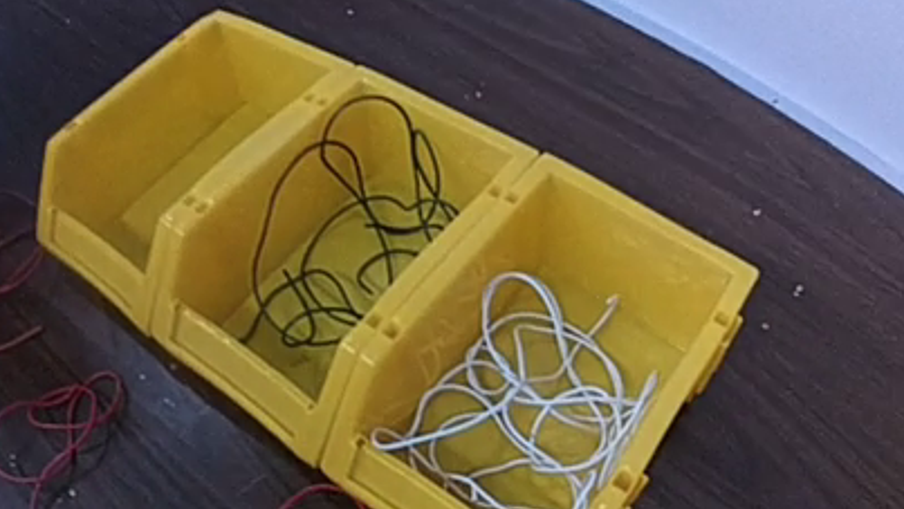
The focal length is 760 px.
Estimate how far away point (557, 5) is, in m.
0.547
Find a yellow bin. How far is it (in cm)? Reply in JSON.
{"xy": [564, 229], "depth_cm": 37.4}
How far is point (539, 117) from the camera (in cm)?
48.4
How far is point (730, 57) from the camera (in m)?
0.519
